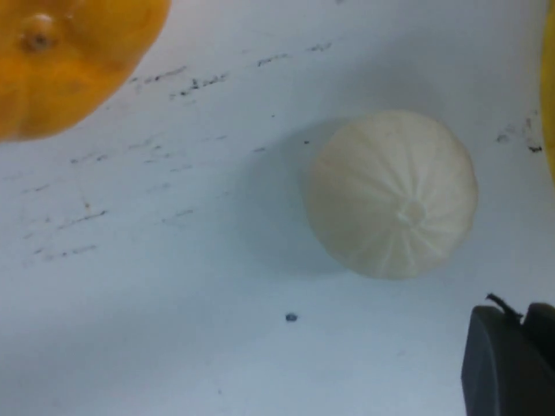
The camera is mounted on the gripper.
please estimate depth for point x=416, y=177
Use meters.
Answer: 0.14 m.
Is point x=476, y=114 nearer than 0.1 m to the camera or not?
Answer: No.
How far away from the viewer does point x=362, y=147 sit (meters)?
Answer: 0.14 m.
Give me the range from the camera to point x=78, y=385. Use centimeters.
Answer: 20 cm.
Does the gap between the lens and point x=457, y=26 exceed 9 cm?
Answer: Yes.
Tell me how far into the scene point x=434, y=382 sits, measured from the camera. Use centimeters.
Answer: 20 cm.
